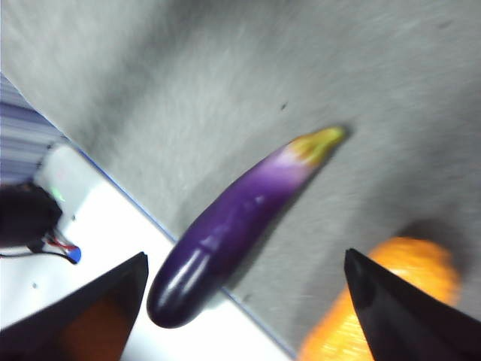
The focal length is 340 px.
Measured across, the eggplant comes to 43 mm.
In real life, the eggplant is about 170 mm long.
The range from the camera to the eggplant is 238 mm.
